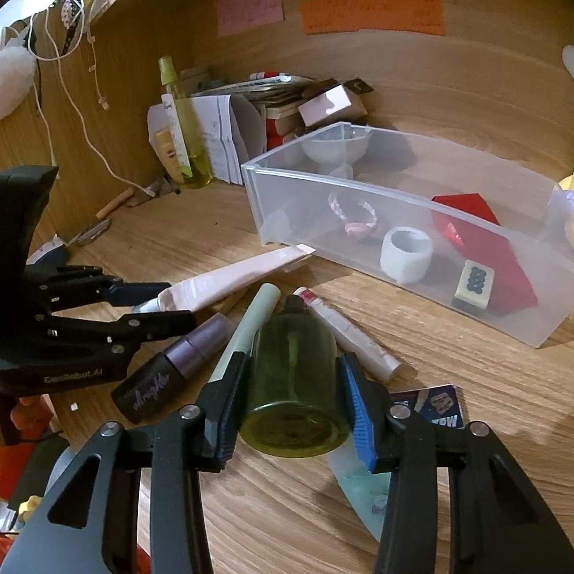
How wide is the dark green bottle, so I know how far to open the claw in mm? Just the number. 33
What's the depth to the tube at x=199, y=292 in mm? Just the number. 189
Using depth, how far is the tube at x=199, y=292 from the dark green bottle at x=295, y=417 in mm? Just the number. 131
